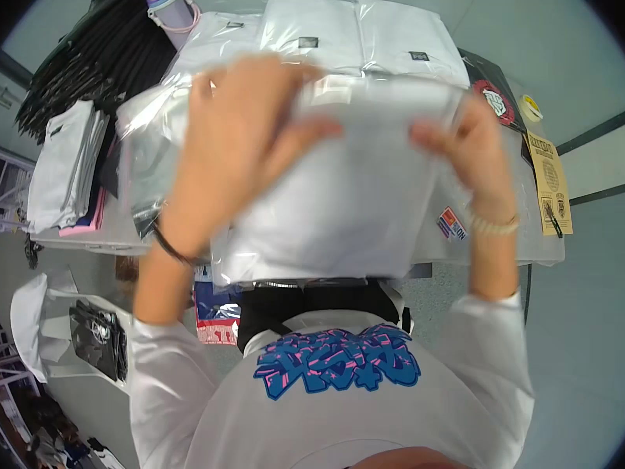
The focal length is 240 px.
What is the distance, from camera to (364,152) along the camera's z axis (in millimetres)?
165

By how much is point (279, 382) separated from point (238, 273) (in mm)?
232

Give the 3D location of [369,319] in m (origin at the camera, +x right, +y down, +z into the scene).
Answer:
(0.120, 0.176, 0.470)

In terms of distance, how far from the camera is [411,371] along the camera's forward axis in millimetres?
197

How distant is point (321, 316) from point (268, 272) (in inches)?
6.69

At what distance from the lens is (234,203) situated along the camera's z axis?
0.144 meters

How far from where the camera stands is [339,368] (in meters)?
0.213

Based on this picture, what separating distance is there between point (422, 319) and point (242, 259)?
3.215 feet

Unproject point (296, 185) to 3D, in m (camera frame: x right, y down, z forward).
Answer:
(-0.013, -0.041, 0.199)

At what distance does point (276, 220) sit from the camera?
0.791ft

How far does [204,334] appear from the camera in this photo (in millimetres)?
964

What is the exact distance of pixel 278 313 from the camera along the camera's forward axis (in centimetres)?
54.0

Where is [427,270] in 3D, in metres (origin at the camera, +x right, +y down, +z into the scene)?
(0.499, 0.149, 0.947)

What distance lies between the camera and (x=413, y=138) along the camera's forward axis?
151 mm

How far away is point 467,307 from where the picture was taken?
0.875 feet
